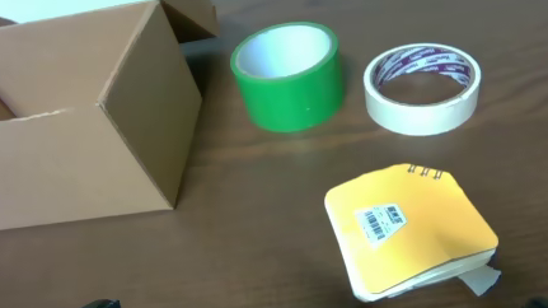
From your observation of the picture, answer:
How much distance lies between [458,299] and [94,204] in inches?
9.76

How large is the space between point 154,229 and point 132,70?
4.31 inches

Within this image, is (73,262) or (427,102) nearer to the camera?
(73,262)

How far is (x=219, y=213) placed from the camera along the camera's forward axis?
0.974ft

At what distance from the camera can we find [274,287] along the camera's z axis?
9.63 inches

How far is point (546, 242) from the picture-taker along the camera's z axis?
22.0 centimetres

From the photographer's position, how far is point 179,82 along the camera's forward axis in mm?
356

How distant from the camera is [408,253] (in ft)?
0.705

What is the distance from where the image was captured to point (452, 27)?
0.397 meters

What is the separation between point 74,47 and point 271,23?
0.211m

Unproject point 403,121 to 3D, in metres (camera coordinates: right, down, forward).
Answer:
(0.097, -0.024, 0.301)

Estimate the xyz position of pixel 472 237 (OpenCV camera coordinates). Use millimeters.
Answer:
(109, 46, 214)

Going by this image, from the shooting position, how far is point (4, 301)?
28.7 centimetres

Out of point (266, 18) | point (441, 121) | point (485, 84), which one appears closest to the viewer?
point (441, 121)

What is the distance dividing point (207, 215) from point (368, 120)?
14.5cm

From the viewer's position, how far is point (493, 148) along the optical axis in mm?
278

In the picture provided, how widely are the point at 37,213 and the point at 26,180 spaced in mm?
41

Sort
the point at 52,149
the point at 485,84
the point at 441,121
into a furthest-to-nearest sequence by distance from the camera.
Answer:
the point at 485,84 → the point at 441,121 → the point at 52,149

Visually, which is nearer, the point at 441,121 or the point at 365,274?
the point at 365,274

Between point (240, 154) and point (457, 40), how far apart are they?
23.2 cm

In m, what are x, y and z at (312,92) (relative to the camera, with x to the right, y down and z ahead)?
(0.030, -0.046, 0.315)

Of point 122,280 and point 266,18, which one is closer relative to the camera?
point 122,280

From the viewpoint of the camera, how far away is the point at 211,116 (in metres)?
0.382
